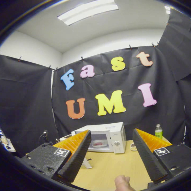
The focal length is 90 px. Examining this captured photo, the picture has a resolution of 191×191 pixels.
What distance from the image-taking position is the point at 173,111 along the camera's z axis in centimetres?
65.8

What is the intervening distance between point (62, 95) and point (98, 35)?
6.444ft

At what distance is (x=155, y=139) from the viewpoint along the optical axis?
0.271 feet

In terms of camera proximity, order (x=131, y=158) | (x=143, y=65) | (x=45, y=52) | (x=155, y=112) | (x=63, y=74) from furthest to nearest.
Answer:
(x=45, y=52) → (x=63, y=74) → (x=143, y=65) → (x=155, y=112) → (x=131, y=158)

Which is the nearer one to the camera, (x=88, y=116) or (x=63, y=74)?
(x=88, y=116)

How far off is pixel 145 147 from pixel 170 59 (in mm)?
1192

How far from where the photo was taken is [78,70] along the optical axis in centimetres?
130.5

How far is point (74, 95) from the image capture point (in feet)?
3.978

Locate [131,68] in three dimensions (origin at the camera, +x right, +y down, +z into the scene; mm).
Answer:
(469, -417, 1007)

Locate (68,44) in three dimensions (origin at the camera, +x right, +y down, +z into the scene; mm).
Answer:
(-829, -1625, 1930)

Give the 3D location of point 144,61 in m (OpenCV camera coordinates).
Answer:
(0.653, -0.535, 0.942)

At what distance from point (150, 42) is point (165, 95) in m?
1.046

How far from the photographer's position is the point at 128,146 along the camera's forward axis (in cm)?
58.1

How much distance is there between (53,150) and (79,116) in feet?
3.567

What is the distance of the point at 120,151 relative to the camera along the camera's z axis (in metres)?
0.479

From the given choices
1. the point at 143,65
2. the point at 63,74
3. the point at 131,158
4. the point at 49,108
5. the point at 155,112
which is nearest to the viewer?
the point at 131,158

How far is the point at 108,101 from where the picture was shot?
1036mm

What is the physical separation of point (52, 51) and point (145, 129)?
2.746 m

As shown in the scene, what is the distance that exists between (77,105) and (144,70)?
1048mm

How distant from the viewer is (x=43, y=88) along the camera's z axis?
1.195 meters

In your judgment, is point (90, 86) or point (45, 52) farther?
point (45, 52)

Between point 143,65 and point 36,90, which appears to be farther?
point 36,90

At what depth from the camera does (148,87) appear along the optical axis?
860 mm
